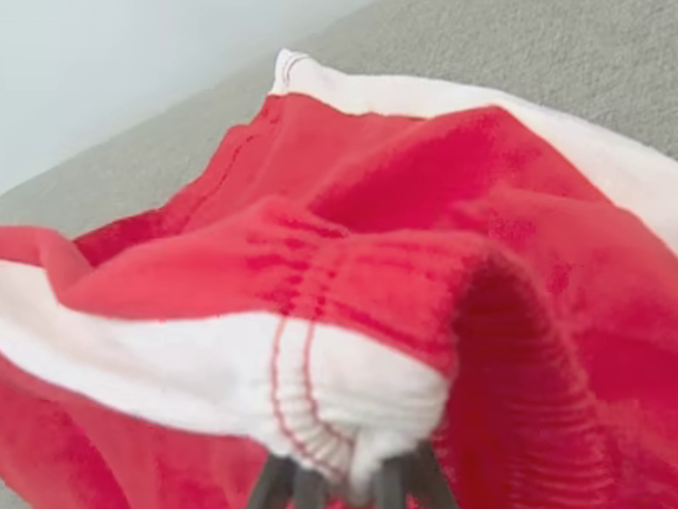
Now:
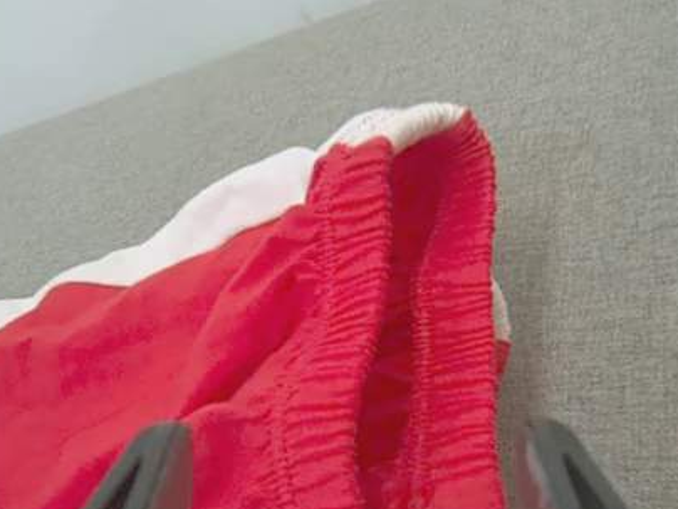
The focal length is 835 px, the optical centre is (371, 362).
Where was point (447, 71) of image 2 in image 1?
[494, 79]
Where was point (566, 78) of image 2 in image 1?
[623, 85]
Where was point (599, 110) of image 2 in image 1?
[662, 129]
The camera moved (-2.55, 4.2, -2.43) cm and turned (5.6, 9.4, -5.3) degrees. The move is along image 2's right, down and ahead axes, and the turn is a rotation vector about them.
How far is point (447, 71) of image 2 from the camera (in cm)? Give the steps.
In image 1: (494, 79)
Lens distortion: small
With the camera's turn undone = (494, 79) rotated by (-5.6, -9.4, 5.3) degrees = (376, 176)
Shift in y = 176 - 71 = 105 px
Pixels from centre = 176 - 362 = -186 px
Depth = (focal length × move down - pixels from centre × move ahead) / shift = (835 × 4.2 - (-186) × (-2.43)) / 105 = (3507 - 451.98) / 105 = 3055.02 / 105 = 29.1 cm
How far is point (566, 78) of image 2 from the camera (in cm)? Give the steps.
In image 1: (623, 85)
Lens distortion: small
With the camera's turn undone = (623, 85) rotated by (-5.6, -9.4, 5.3) degrees = (494, 198)
Shift in y = 198 - 78 = 120 px
Pixels from centre = 198 - 362 = -164 px
Depth = (focal length × move down - pixels from centre × move ahead) / shift = (835 × 4.2 - (-164) × (-2.43)) / 120 = (3507 - 398.52) / 120 = 3108.48 / 120 = 25.9 cm
